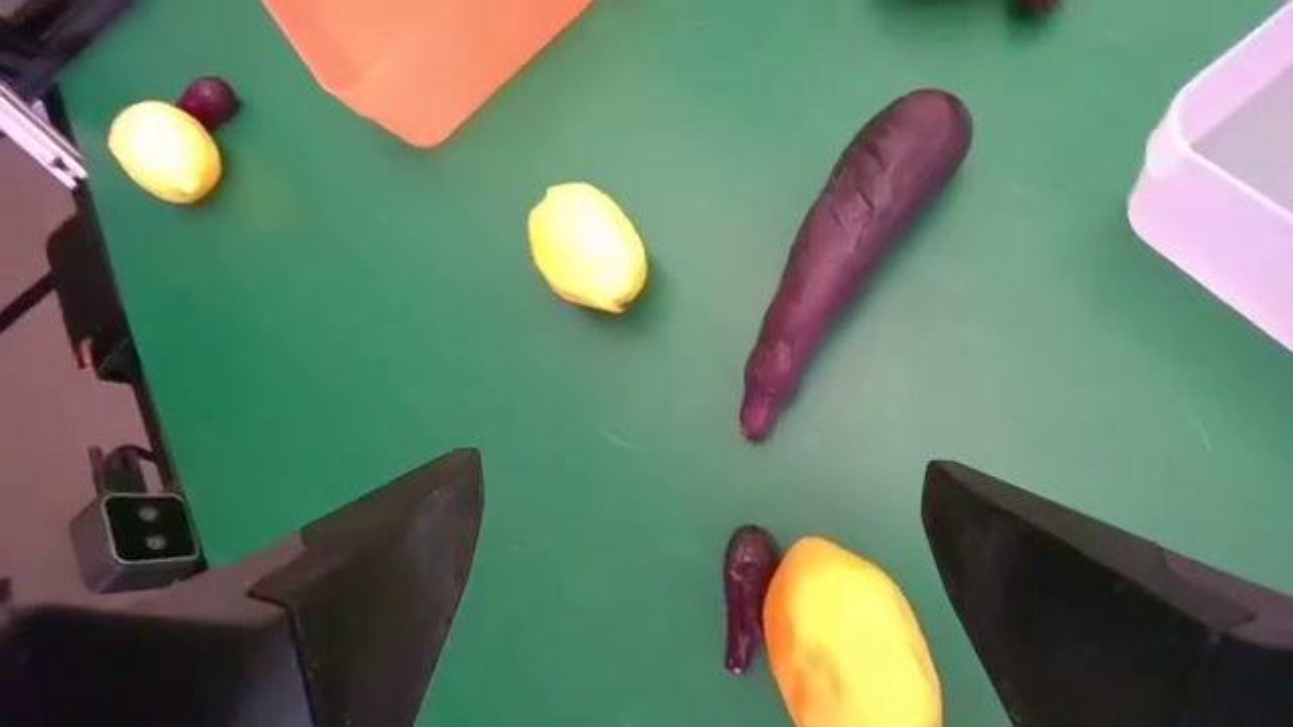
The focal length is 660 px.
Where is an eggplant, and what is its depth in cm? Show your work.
Position in the image: (904, 154)
Endpoints: (746, 375), (948, 93)
Apparent size = √((948 - 746)² + (375 - 93)²) = 347 px
Real size ≈ 14.2 cm
Depth = focal length × real size / apparent size = 660 × 14.2 / 347 = 27.0 cm
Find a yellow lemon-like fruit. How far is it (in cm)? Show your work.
Position in the image: (586, 241)
Endpoints: (539, 202), (635, 298)
Apparent size = √((635 - 539)² + (298 - 202)²) = 136 px
Real size ≈ 6.4 cm
Depth = focal length × real size / apparent size = 660 × 6.4 / 136 = 31.1 cm
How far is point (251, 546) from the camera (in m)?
0.358
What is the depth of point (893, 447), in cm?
27.3
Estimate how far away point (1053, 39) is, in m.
0.293
